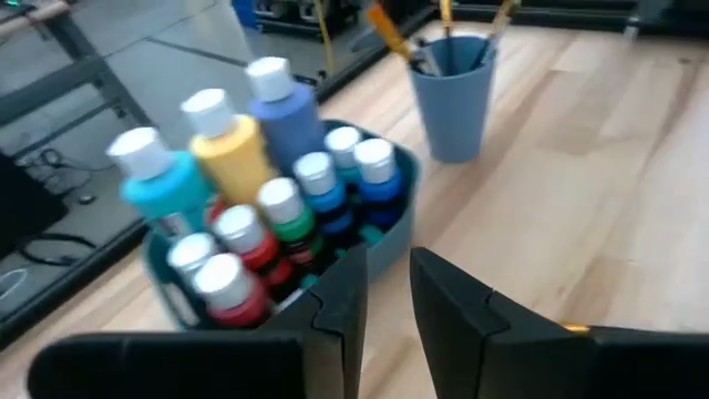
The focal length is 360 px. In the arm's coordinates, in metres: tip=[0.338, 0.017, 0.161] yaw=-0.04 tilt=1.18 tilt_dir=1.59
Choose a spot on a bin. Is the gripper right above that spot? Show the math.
Bin: at (387, 239)
Where the gripper would land: below the image
Gap right in the image ~ -0.008 m
Gap up in the image ~ 0.117 m
Image right, in the arm's axes = (cos(yaw), sin(yaw)) = (cos(-0.04), sin(-0.04)) = (0.999, -0.040)
Image up, in the arm's axes = (-sin(yaw), cos(yaw)) = (0.040, 0.999)
Move = gap right * image right + gap up * image up = -0.008 * (0.999, -0.040) + 0.117 * (0.040, 0.999) = (-0.003, 0.117) m
New position = tip + move = (0.338, 0.017) + (-0.003, 0.117) = (0.335, 0.134) m
Length of the move = sqrt((-0.003)**2 + 0.117**2) = 0.117 m
Lined up (within 0.02 m)? 0.117 >= 0.02, so no
